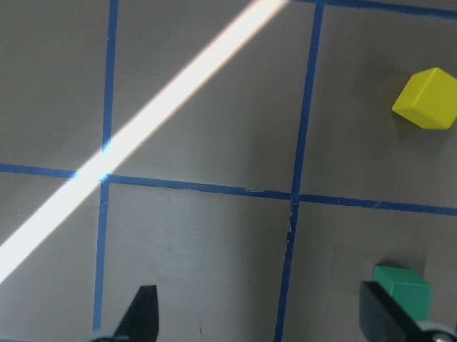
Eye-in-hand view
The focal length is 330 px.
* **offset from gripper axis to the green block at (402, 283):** Right: 0.185 meters, then down: 0.096 meters
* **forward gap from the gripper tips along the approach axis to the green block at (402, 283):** 0.215 meters
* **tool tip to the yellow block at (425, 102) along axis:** 0.212 meters
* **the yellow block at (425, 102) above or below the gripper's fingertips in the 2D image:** Above
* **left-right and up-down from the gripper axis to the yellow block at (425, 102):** Right: 0.197 meters, then up: 0.110 meters
